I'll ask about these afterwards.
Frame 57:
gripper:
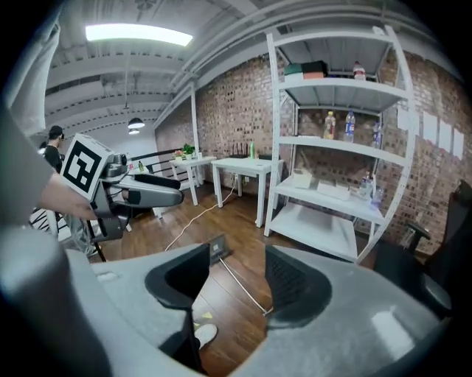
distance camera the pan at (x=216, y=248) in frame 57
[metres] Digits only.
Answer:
0.960
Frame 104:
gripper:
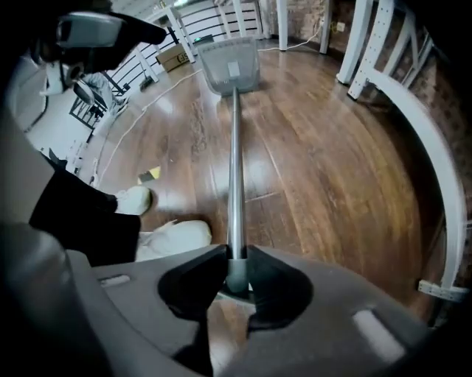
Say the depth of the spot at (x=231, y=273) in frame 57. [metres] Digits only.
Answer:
0.805
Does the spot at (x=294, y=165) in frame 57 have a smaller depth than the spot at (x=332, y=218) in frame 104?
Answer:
No
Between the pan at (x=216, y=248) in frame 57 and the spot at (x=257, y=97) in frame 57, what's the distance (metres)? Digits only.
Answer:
1.957
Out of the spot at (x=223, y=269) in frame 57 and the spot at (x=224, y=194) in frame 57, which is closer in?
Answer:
spot at (x=223, y=269) in frame 57
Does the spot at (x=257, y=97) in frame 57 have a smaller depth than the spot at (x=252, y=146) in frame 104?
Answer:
No
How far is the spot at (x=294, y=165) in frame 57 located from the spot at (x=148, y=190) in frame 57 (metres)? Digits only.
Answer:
1.458
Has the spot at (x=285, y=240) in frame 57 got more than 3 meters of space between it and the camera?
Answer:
No
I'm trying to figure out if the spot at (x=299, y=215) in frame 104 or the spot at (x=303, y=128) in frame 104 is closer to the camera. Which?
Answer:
spot at (x=299, y=215) in frame 104
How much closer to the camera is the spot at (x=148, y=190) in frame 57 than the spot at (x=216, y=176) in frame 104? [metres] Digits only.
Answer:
0.171
